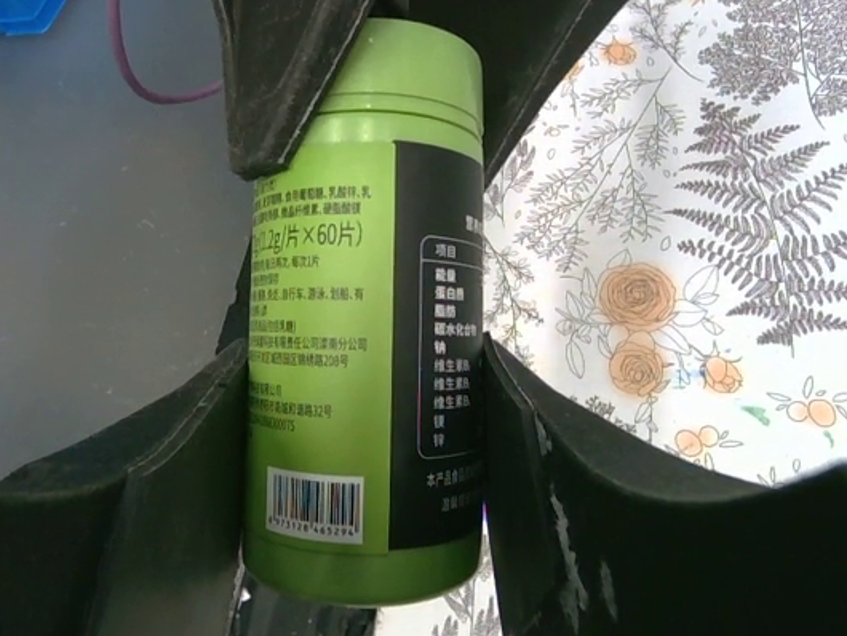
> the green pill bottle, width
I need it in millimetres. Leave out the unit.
45
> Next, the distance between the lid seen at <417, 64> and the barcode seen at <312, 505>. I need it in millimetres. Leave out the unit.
81
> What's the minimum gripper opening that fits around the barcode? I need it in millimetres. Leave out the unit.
11
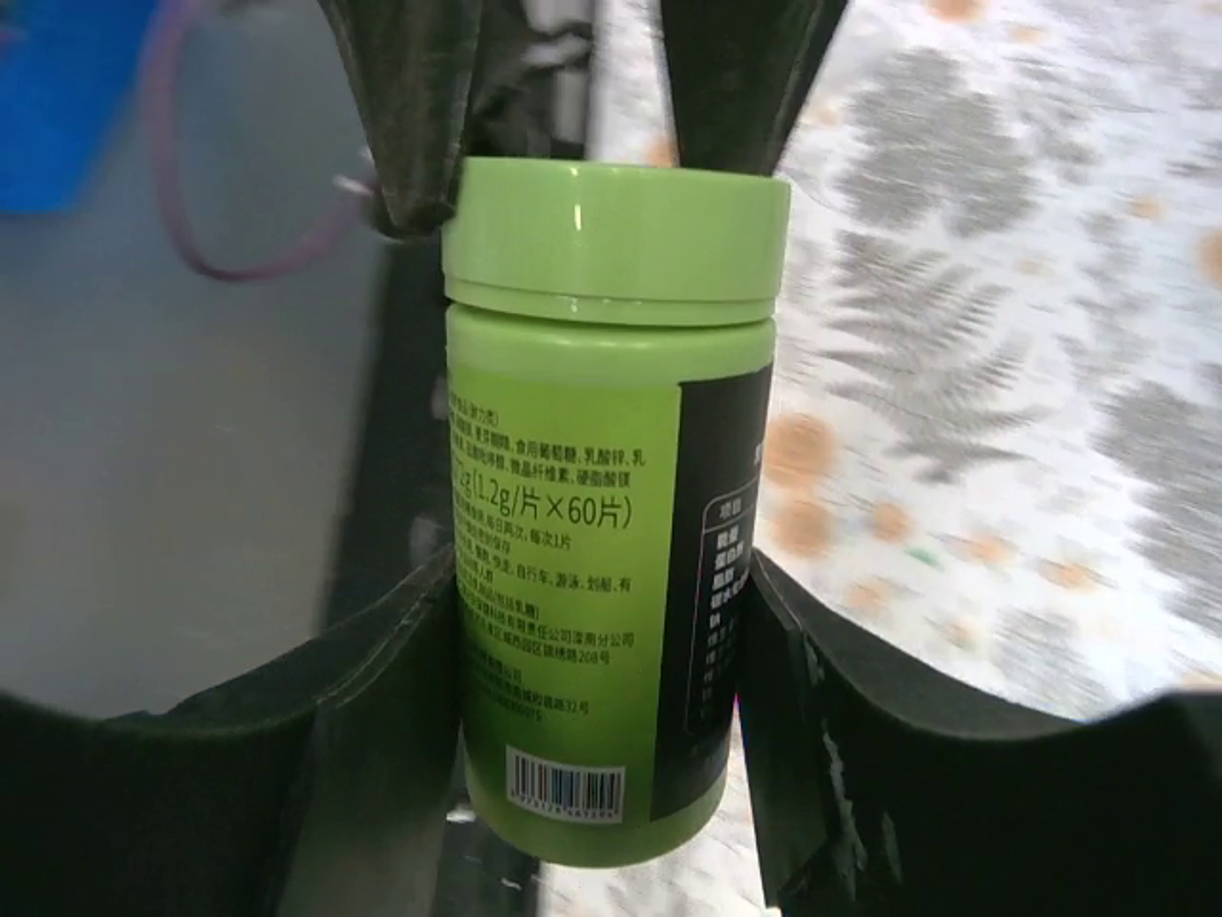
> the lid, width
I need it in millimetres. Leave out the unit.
18
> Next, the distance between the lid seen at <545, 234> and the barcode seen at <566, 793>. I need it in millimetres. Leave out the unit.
82
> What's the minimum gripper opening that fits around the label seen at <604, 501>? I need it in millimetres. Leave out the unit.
43
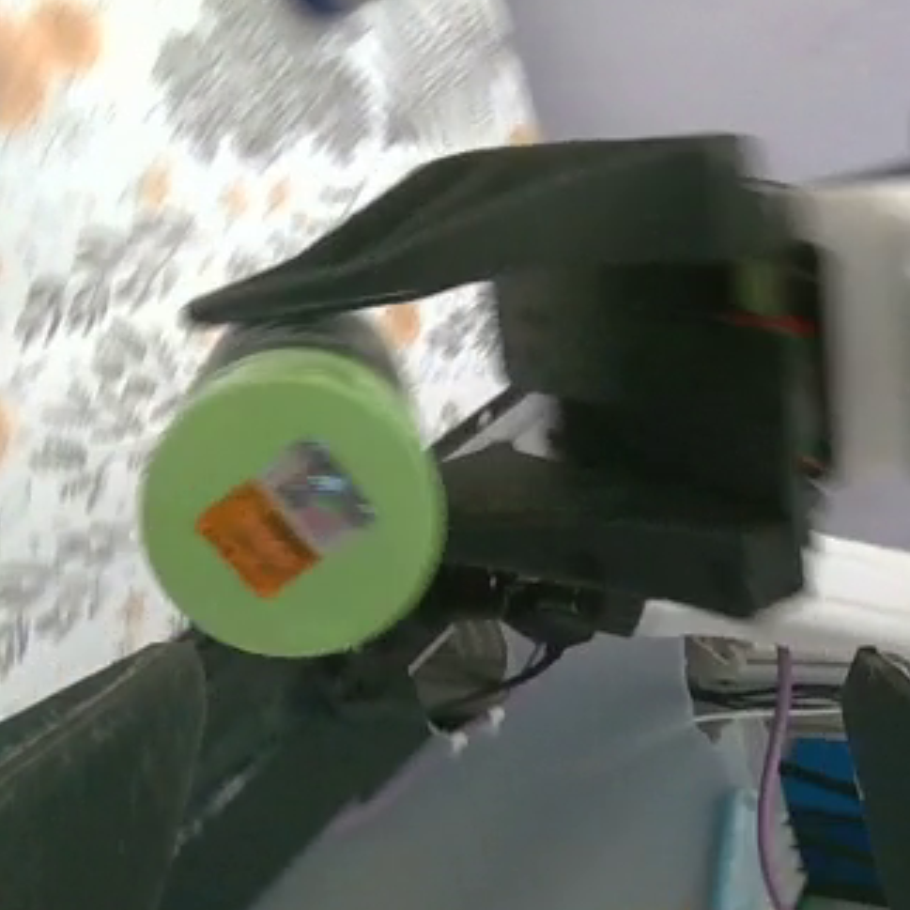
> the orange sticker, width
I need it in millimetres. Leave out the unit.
12
